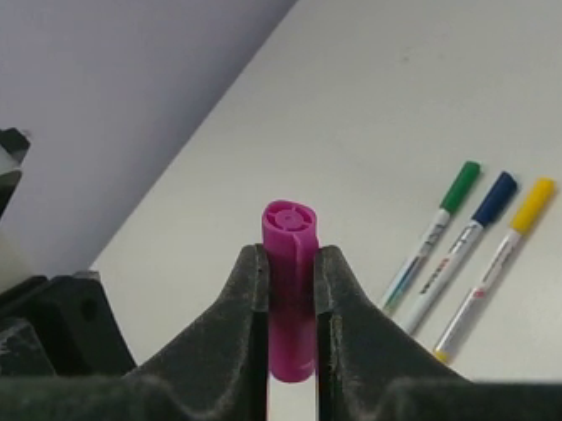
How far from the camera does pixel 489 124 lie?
1.617 ft

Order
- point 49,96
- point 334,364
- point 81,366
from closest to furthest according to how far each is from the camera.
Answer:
point 334,364
point 81,366
point 49,96

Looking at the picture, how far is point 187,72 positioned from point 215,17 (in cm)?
7.4

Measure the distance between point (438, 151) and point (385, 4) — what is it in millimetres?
230

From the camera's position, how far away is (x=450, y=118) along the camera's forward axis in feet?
1.713

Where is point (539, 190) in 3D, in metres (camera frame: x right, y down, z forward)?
(0.168, -0.013, 0.424)

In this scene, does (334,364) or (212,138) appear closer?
(334,364)

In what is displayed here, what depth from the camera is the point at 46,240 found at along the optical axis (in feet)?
2.451

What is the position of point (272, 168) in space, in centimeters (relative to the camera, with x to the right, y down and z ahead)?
(-0.8, -4.0, 63.4)

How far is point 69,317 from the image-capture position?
21.2cm

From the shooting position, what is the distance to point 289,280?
13.6 cm

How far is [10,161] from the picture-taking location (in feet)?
0.619

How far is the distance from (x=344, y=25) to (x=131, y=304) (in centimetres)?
36.2

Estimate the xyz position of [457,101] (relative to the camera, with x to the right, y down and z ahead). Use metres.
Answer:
(0.143, -0.088, 0.528)

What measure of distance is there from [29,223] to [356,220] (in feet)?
1.297

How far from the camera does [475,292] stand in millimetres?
413

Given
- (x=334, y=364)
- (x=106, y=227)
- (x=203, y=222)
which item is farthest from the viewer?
(x=106, y=227)

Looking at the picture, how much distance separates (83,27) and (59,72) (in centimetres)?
5.4

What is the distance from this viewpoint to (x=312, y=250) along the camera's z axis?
139mm

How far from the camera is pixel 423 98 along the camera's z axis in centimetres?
55.6

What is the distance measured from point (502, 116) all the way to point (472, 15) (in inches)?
5.23

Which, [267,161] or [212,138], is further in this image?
[212,138]

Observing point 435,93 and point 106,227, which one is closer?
point 435,93
